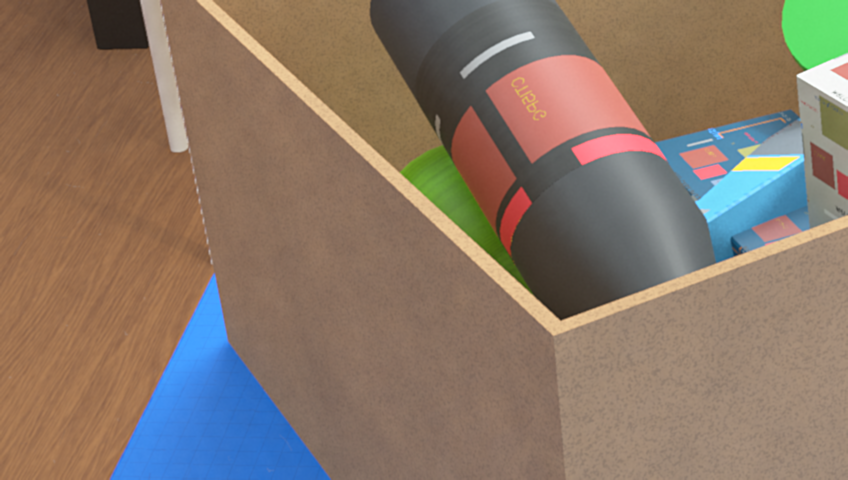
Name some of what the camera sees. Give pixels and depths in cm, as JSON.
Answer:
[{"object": "bottle", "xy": [546, 148], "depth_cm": 56.9}]

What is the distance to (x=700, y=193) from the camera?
66.6 centimetres

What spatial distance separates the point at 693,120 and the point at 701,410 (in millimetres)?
364

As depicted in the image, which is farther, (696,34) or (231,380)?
(696,34)

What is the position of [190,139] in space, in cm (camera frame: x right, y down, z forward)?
(-9.0, -3.9, 69.3)

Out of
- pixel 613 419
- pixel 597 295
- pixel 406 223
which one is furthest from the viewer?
pixel 597 295

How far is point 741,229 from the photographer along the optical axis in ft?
2.099

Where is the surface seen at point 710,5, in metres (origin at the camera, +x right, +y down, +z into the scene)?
(0.124, -0.101, 0.776)

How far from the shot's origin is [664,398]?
17.49 inches

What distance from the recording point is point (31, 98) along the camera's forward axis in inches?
121.53

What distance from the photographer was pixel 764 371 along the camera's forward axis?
17.95 inches

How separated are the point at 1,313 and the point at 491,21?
6.529 ft

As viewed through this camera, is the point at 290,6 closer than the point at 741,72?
Yes

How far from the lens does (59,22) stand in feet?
11.044

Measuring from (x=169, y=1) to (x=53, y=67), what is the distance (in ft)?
8.551

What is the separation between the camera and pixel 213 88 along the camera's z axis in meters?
0.636

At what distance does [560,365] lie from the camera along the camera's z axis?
0.424 m

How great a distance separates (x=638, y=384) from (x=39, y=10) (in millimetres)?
3128
